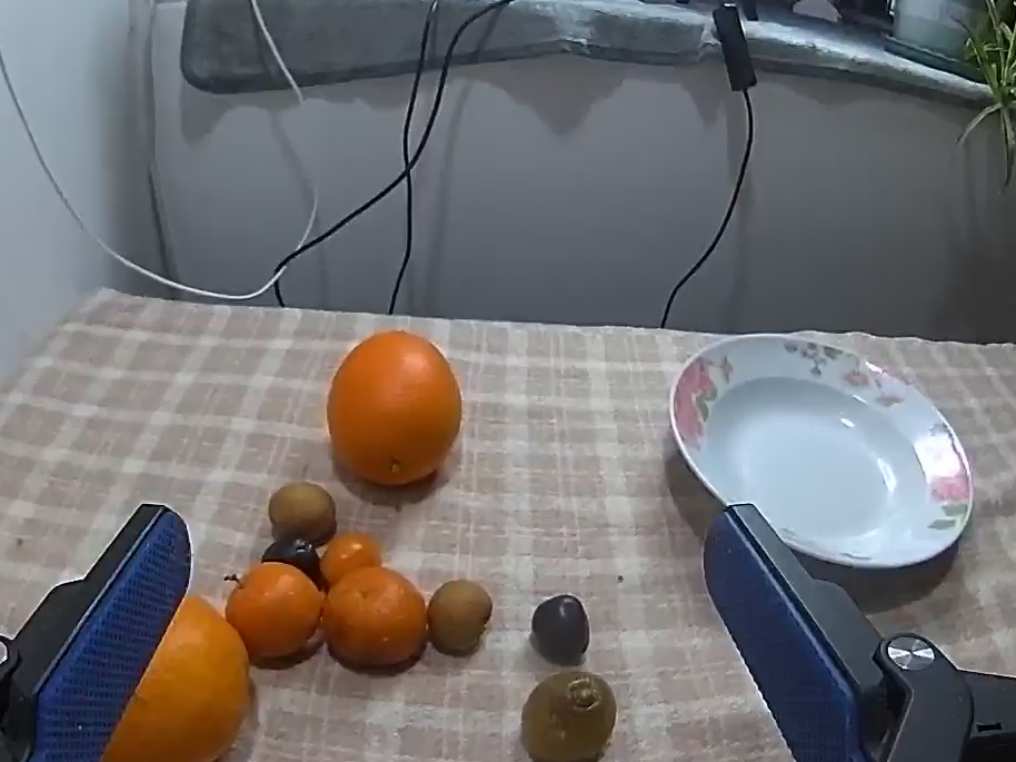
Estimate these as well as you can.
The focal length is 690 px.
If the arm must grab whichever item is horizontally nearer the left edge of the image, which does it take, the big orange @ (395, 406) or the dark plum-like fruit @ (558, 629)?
The big orange
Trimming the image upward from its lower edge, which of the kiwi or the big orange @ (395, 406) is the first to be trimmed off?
The kiwi
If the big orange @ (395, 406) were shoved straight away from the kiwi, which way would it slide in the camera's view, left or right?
Left
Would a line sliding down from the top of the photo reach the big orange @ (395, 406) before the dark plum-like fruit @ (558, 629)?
Yes
